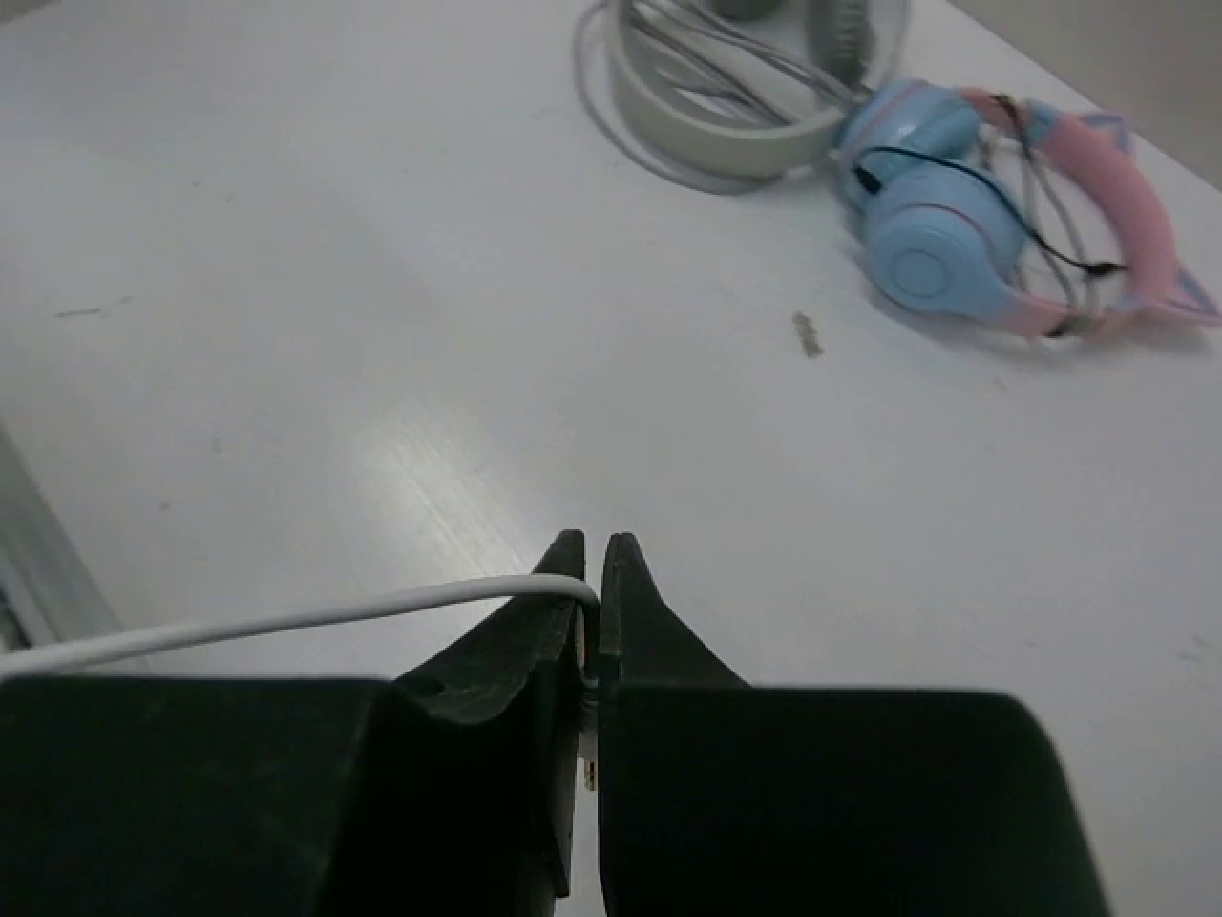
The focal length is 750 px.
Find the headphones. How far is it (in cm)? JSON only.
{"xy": [944, 228], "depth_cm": 39.2}
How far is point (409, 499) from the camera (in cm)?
39.3
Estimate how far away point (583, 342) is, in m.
0.436
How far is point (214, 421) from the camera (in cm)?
40.7
